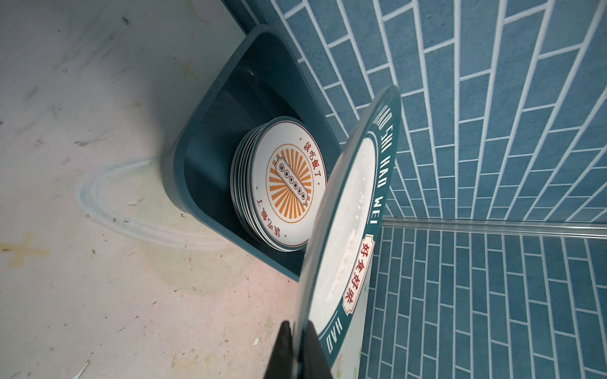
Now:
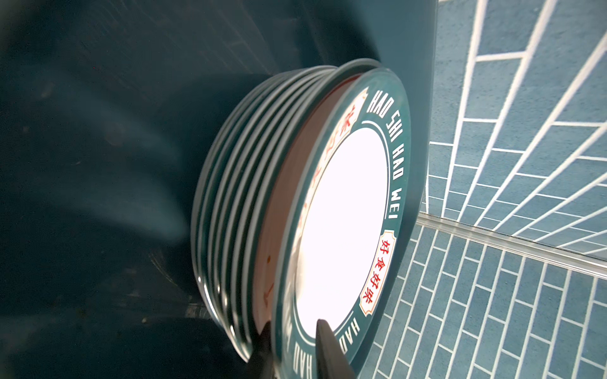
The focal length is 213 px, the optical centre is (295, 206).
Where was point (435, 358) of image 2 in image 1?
[425, 335]
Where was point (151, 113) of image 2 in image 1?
[217, 141]
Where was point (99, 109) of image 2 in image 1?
[205, 140]
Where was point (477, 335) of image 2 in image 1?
[452, 305]
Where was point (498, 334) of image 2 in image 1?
[467, 299]
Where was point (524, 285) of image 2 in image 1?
[475, 254]
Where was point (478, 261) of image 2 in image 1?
[439, 245]
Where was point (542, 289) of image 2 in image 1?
[488, 254]
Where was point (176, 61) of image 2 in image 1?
[223, 125]
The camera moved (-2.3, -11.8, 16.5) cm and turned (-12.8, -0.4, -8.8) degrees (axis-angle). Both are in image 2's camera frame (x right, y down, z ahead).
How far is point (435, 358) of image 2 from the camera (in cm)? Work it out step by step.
In image 1: (425, 335)
Lens distortion: small, but non-square pixels can throw off triangulation
Estimated depth ≈ 62.0 cm
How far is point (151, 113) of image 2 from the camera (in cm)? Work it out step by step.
In image 1: (217, 141)
Lens distortion: small
With the camera's turn undone = (217, 141) rotated by (12.8, 0.4, 8.8) degrees = (226, 72)
Disparity in x = 226 - 151 = 75 px
Pixels from centre = 226 - 295 = -69 px
Depth = (focal length * move right - pixels from centre * move ahead) / disparity = (213 * (-2.3) - (-69) * 16.5) / 75 = (-489.9 - (-1138.5)) / 75 = 648.6 / 75 = 8.6 cm
